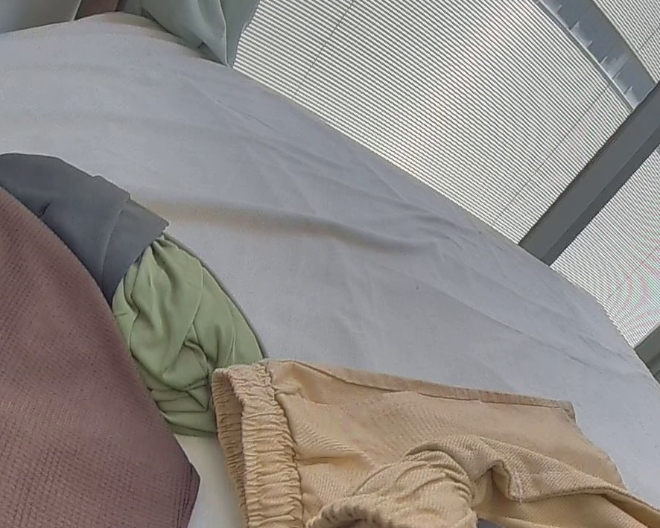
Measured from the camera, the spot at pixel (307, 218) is 0.50 m away.
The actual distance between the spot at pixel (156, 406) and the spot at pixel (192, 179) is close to 0.30 m.
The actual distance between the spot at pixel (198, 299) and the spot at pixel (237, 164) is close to 0.32 m.
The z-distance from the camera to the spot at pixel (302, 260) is 0.44 m.
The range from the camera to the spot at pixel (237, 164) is 0.54 m.
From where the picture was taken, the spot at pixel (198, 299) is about 0.26 m away.
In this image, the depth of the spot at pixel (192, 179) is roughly 0.45 m.
